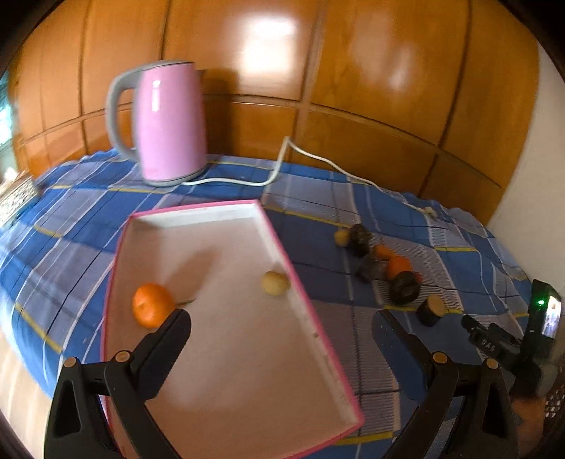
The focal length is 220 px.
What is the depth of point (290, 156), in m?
0.516
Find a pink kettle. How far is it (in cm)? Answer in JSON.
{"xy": [169, 123], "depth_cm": 29.8}
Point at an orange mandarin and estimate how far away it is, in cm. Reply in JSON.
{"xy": [152, 305], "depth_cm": 15.8}
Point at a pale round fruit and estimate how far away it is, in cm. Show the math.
Pixel: (275, 282)
Edges: (261, 283), (290, 283)
Size in the image = 290 − 261 = 29 px
Actual size ≈ 2.8 cm
Depth = focal length × actual size / size in the image = 220 × 2.8 / 29 = 21.2 cm
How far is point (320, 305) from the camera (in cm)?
23.2
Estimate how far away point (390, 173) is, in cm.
50.9
